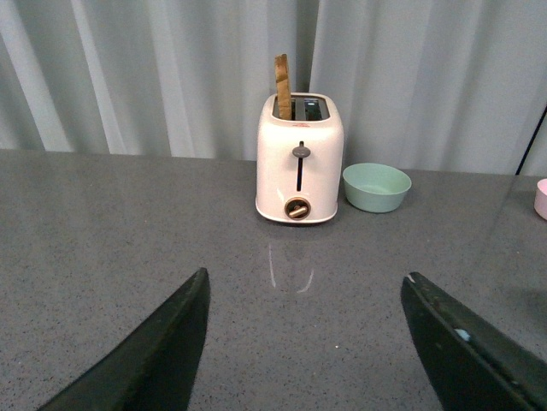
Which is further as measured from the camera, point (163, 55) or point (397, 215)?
point (163, 55)

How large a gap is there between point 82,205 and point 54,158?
25.7cm

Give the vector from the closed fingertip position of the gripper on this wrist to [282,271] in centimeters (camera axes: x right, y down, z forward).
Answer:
(0.4, 6.2, 36.3)

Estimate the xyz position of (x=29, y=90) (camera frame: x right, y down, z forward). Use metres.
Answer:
(-0.514, -0.252, 0.711)

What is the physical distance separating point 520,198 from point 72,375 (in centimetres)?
77.5

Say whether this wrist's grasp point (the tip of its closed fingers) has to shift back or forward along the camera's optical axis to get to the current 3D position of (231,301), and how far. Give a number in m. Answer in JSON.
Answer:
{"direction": "forward", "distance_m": 0.316}

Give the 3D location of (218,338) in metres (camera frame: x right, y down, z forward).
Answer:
(-0.060, 0.140, 0.372)

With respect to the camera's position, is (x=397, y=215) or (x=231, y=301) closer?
(x=231, y=301)

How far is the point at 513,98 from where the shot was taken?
25.82 inches

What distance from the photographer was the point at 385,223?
57.2cm

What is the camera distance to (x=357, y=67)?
65.9 cm

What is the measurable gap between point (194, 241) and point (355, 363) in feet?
0.95

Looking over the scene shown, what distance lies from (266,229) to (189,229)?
0.12 m

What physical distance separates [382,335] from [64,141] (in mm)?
783

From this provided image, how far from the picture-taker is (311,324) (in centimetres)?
38.9

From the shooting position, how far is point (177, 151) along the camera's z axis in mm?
781

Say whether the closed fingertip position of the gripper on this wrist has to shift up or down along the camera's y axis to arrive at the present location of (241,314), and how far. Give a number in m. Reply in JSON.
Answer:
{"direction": "down", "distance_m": 0.101}

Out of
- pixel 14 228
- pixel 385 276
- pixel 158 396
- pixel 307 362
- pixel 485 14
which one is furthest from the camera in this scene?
pixel 485 14

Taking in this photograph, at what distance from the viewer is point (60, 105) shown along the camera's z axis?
29.09 inches

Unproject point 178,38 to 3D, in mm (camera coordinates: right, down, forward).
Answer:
(-176, -316, 626)

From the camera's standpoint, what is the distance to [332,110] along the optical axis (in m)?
0.55

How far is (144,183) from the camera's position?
68.4 cm

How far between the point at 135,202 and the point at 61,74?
347 millimetres

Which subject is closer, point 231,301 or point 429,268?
point 231,301

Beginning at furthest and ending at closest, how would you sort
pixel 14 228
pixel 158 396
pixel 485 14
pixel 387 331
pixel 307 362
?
pixel 485 14 > pixel 14 228 > pixel 387 331 > pixel 307 362 > pixel 158 396

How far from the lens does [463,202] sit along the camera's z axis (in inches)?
25.04

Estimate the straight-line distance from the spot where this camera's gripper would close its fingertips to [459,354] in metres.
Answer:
0.04
